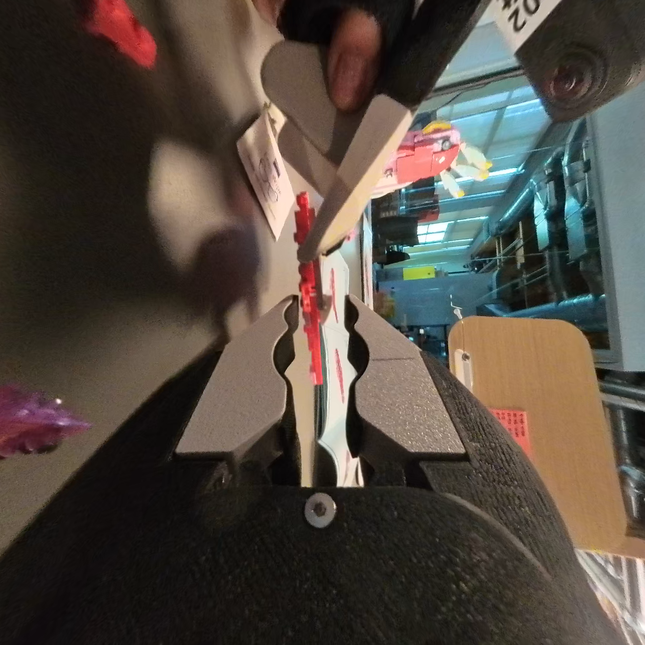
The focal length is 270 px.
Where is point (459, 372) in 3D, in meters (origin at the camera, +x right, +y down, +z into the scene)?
(0.220, 0.080, 0.434)

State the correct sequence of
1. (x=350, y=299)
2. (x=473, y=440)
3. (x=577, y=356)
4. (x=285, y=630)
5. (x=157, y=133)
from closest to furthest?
1. (x=285, y=630)
2. (x=473, y=440)
3. (x=157, y=133)
4. (x=350, y=299)
5. (x=577, y=356)

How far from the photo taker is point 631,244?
7.382 feet

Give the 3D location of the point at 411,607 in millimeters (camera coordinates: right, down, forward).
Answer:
(13, 42, 40)

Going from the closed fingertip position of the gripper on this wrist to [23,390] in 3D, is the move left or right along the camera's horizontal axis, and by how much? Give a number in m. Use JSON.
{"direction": "left", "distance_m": 0.061}

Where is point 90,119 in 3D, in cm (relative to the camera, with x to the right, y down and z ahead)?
(-6.0, -5.3, 7.0)

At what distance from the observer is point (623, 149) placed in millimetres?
2302

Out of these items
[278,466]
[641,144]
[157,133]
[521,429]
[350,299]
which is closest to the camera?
[157,133]

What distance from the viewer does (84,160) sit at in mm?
69

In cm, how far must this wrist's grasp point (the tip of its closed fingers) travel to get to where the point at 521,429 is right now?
45.4

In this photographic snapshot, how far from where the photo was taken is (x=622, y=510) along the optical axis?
0.40 m

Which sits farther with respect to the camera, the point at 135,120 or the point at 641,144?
the point at 641,144

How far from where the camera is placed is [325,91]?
10.2cm

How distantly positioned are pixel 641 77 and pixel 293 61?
0.490 feet

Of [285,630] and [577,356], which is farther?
[577,356]

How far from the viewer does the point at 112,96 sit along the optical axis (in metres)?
0.08

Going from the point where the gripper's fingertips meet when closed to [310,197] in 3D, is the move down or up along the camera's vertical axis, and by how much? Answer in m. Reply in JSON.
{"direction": "up", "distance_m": 0.095}

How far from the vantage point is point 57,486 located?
6.1 cm

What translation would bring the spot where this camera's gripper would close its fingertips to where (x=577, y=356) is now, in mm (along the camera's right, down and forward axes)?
(429, 70, 302)

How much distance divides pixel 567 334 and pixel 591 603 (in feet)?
1.86

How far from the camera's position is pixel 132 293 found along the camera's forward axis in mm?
80

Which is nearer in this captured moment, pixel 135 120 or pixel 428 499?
pixel 428 499

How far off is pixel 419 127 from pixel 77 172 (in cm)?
413.8

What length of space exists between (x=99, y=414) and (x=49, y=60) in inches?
3.34

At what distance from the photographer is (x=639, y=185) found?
225.6cm

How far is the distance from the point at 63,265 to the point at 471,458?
10.5cm

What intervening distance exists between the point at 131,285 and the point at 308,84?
9.6 centimetres
